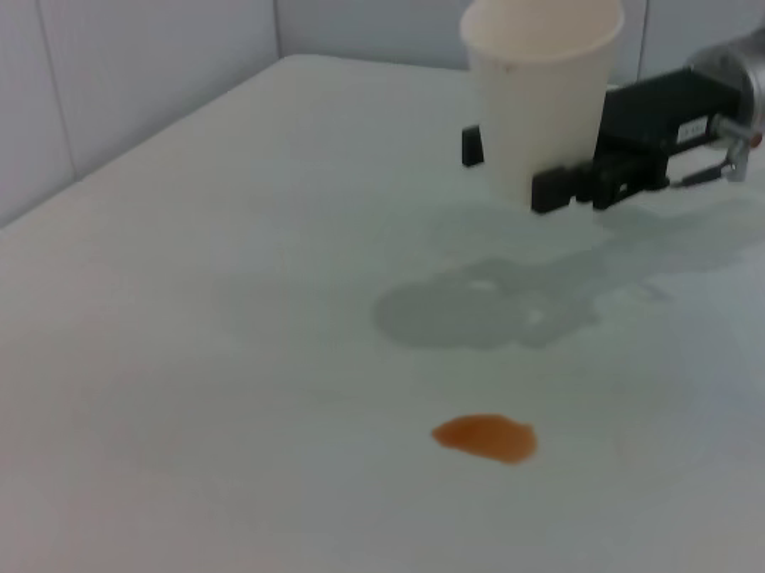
### Please tell me how long the blot located at <484, 437> is. In cm, please. Tell me briefly.
I make the blot located at <484, 437> about 4.5 cm.

### Next, the distance between the cup located at <541, 93> and the blot located at <484, 437>. In cm, please. Tell me briefly.
About 15.4 cm apart.

